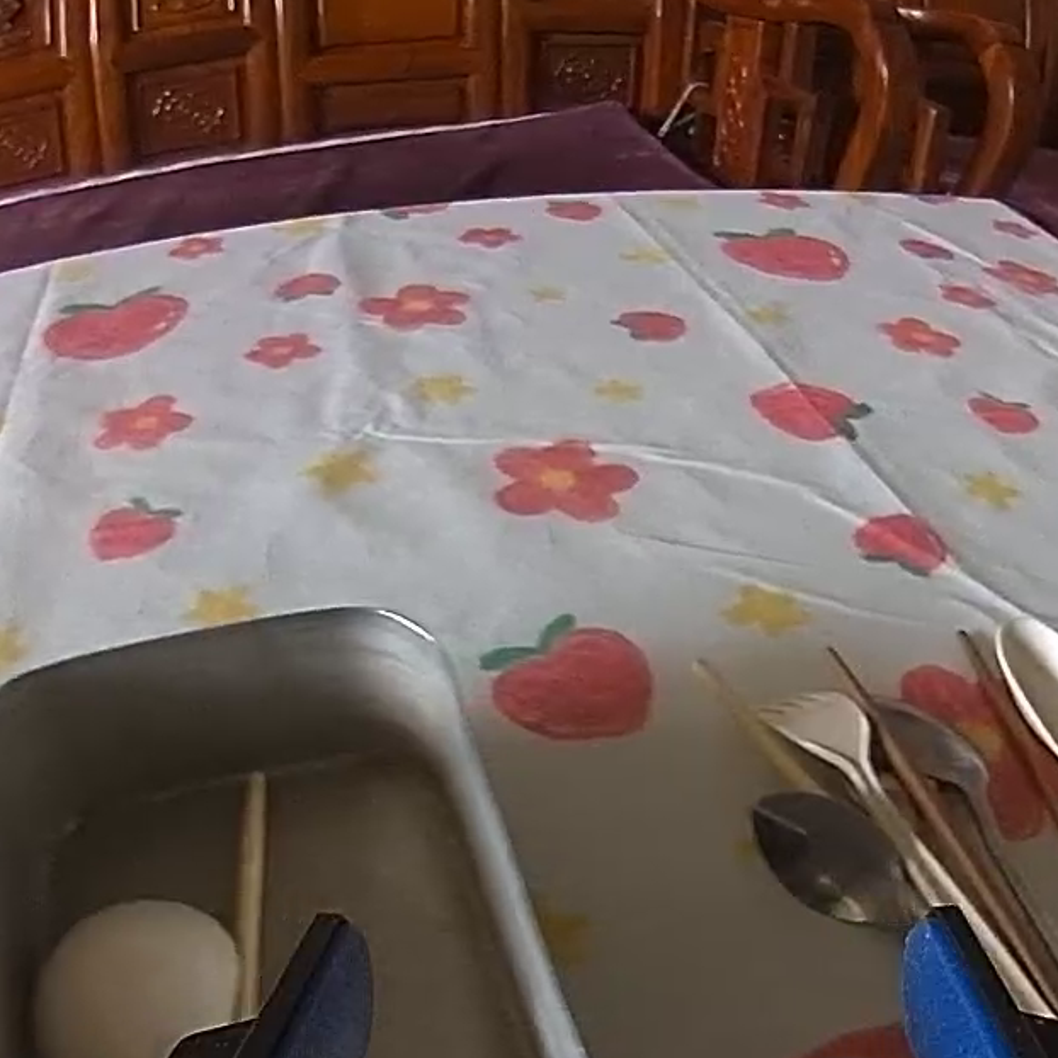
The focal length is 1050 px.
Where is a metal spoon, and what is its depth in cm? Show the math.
Pixel: (817, 841)
Edge pixels: (798, 899), (873, 825)
Span in pixels = √((873 − 798)² + (899 − 825)²) = 105 px
True span ≈ 2.7 cm
Distance from the camera = focal length × true span / span in pixels = 1050 × 2.7 / 105 = 27.0 cm
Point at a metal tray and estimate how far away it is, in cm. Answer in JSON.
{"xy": [99, 779], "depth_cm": 25.3}
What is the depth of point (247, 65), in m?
1.01
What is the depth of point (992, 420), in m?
0.46
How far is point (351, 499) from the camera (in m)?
0.37
